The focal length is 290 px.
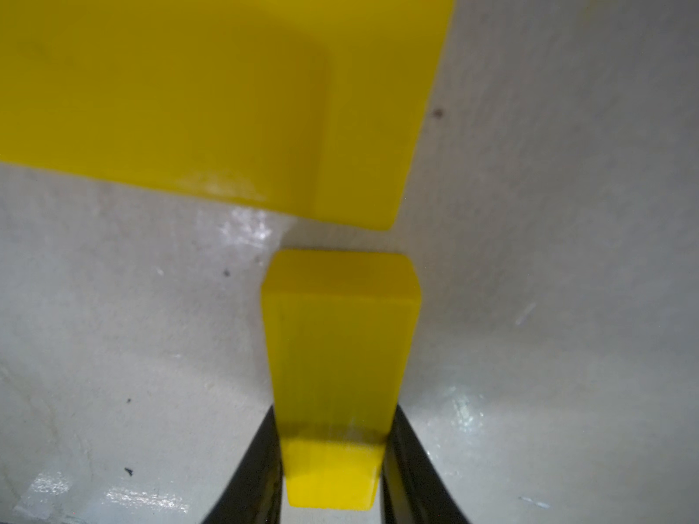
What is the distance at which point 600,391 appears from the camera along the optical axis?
0.086 metres

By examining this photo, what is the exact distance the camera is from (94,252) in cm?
6.7

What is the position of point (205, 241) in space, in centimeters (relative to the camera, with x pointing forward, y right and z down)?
(6.4, -3.3, -0.4)

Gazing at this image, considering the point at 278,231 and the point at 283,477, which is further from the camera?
the point at 283,477

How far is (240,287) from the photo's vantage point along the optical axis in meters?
0.071

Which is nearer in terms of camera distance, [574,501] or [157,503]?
[574,501]

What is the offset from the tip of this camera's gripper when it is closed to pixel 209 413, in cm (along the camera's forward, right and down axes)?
(0.8, -4.6, 0.1)

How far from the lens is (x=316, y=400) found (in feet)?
0.228

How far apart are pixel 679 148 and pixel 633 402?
0.229ft

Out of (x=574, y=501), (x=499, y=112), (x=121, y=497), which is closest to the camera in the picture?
(x=499, y=112)

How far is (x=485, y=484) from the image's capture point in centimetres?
11.9

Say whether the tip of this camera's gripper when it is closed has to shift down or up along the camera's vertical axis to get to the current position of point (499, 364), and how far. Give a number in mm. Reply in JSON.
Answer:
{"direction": "up", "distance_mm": 24}

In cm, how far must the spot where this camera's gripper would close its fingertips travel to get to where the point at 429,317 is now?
4.9

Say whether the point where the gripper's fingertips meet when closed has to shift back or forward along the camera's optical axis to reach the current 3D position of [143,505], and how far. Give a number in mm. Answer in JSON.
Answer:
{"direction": "forward", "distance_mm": 60}

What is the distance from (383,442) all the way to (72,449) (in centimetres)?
14.5

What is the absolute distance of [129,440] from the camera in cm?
11.7

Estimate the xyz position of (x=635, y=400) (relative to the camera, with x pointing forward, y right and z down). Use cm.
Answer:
(8.7, 8.0, 3.6)

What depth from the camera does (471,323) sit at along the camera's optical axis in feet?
0.247

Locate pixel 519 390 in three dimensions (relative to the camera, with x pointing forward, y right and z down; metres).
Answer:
(0.088, 0.049, 0.035)

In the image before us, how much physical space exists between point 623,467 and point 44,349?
0.639 feet

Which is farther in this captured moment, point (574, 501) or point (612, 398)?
point (574, 501)

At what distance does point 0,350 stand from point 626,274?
6.90 inches

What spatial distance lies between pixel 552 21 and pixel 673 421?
0.110 m

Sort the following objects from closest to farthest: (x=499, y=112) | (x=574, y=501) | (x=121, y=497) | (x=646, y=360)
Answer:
(x=499, y=112)
(x=646, y=360)
(x=574, y=501)
(x=121, y=497)

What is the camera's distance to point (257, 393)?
0.096 metres

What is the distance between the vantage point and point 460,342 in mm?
79

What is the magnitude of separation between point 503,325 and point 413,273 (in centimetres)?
3.1
